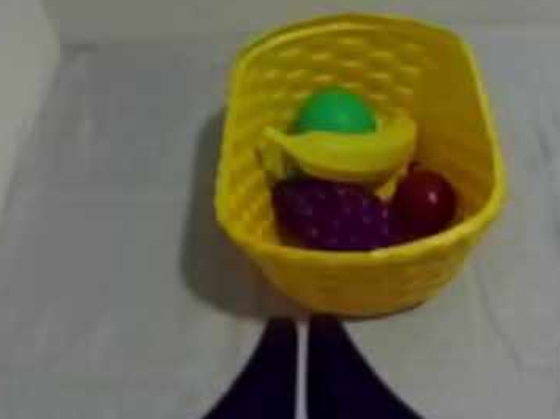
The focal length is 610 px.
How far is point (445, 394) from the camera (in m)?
0.389
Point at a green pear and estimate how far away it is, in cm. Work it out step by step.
Position in the image: (333, 112)
Edges: (300, 111), (371, 111)
Size in the image = 371 - 300 = 71 px
Real size ≈ 5.8 cm
Depth = focal length * real size / size in the image = 610 * 5.8 / 71 = 49.8 cm
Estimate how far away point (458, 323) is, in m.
0.422
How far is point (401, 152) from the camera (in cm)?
46.8
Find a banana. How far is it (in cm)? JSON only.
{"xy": [344, 152], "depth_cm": 44.7}
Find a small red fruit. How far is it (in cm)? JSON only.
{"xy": [426, 202], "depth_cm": 45.7}
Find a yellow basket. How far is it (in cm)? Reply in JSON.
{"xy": [365, 276], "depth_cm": 36.2}
